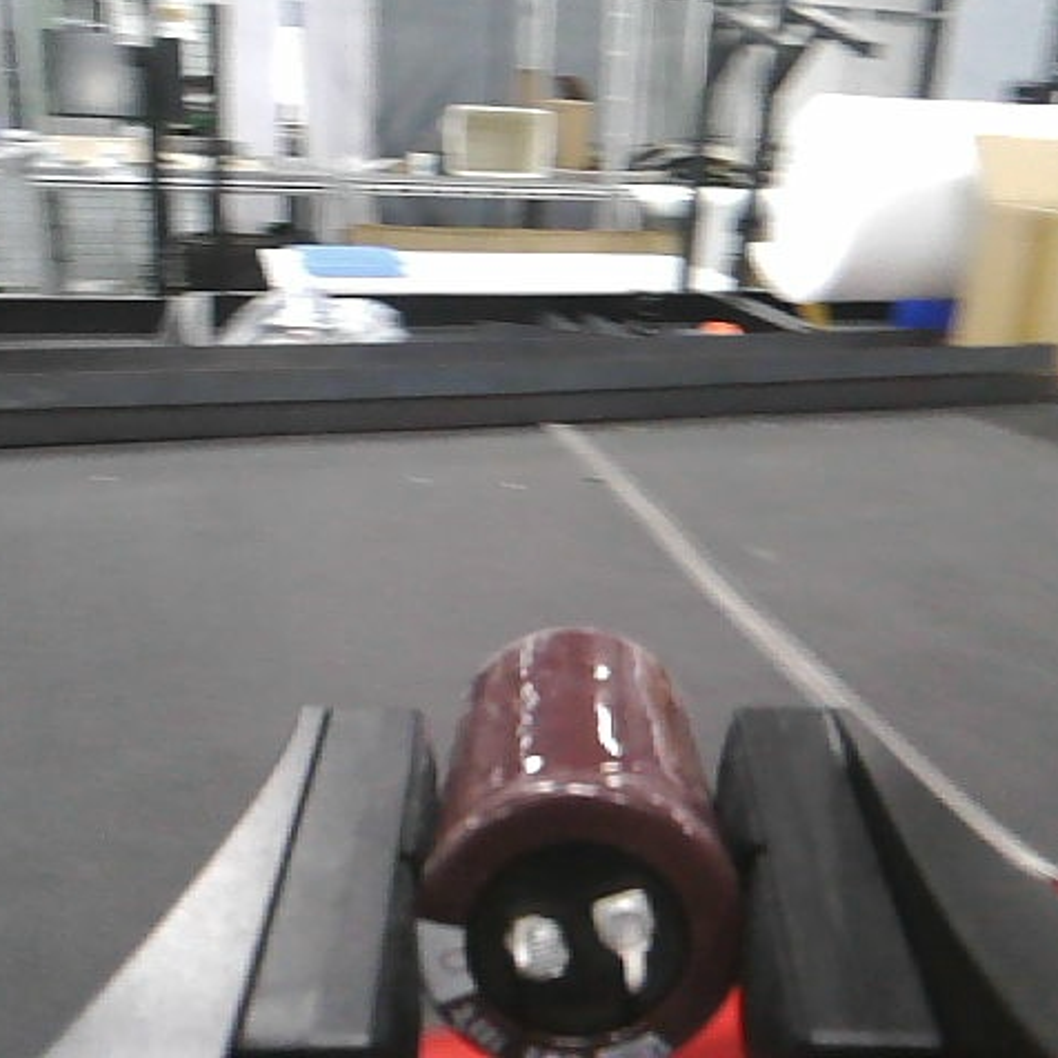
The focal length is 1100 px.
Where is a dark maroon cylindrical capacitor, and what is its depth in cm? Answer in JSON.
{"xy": [572, 770], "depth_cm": 9.7}
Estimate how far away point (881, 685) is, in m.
0.777
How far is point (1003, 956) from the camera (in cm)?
7.5
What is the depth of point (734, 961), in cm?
9.6
